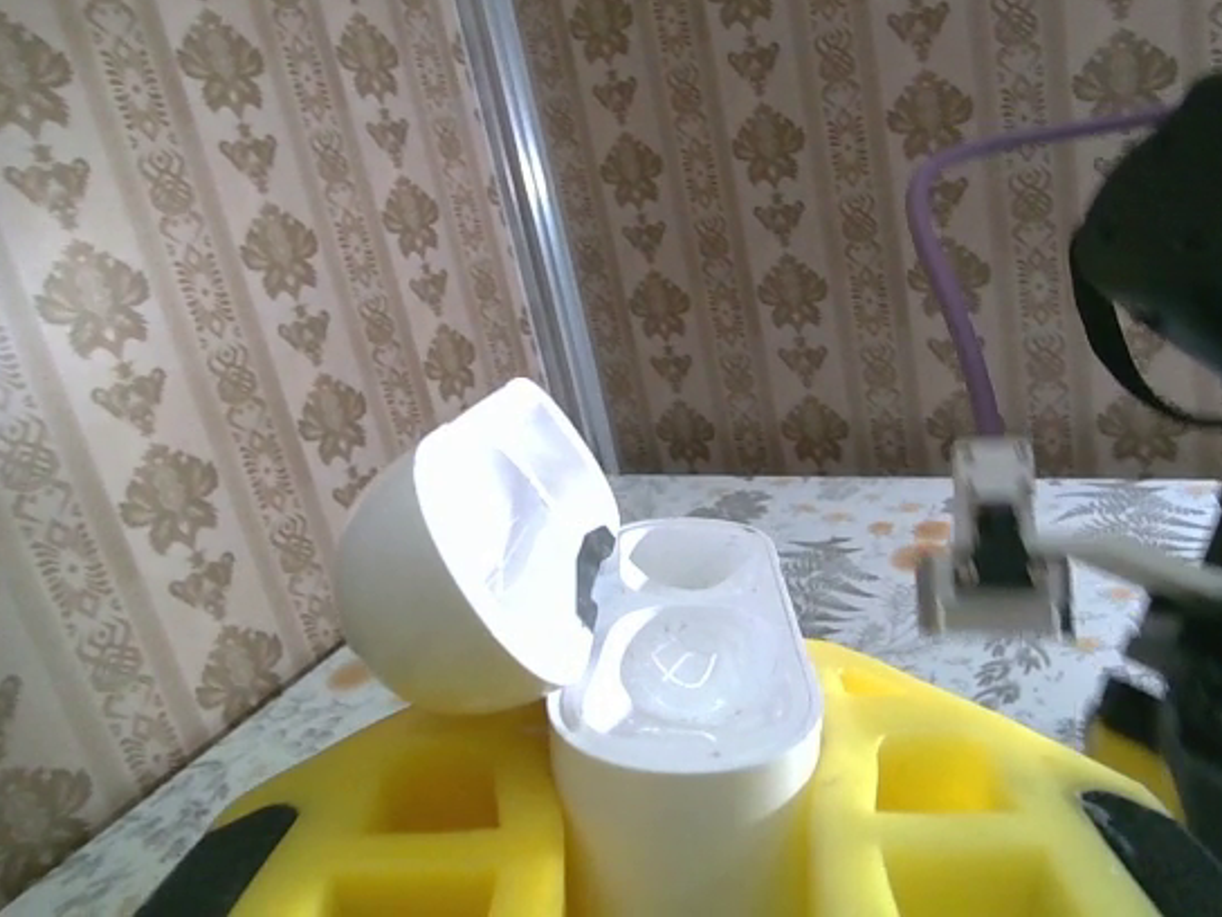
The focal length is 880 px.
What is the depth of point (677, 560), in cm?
9.0
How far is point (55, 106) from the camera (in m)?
0.524
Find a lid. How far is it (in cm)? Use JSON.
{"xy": [475, 545], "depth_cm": 6.6}
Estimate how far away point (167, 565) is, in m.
0.570
